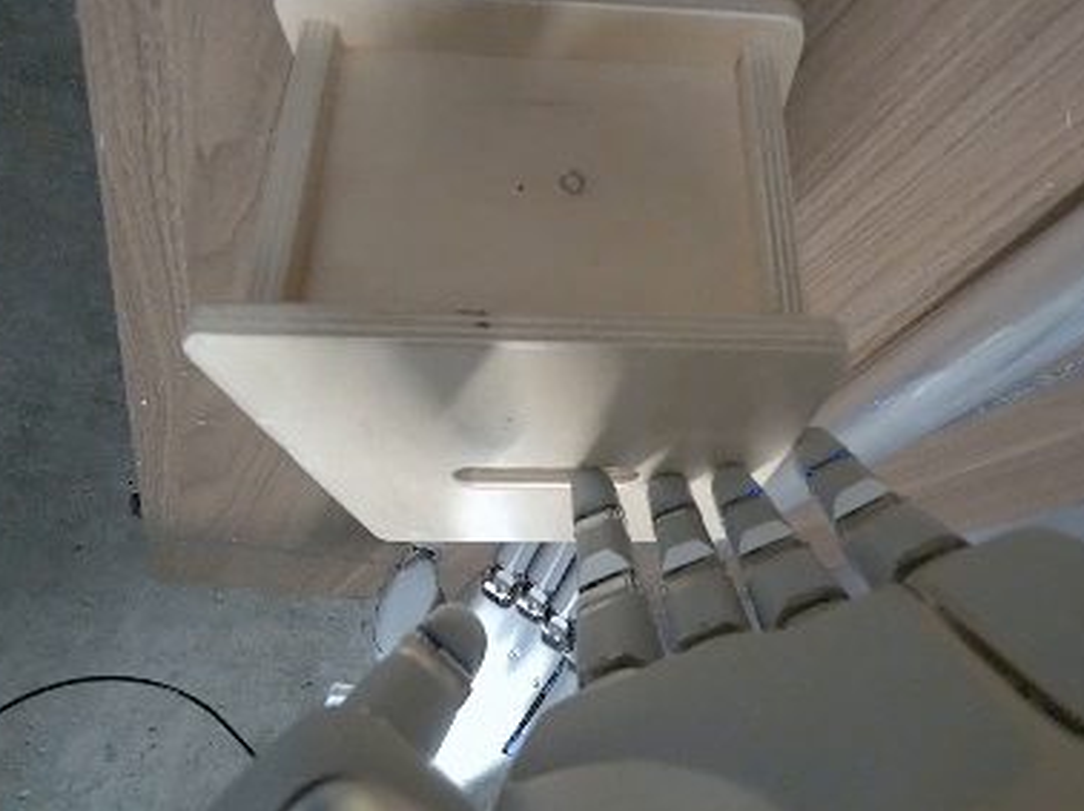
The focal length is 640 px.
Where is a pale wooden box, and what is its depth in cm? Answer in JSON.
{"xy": [531, 233], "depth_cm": 15.6}
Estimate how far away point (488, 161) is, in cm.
16.3
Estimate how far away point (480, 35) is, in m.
0.17
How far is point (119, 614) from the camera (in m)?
0.76
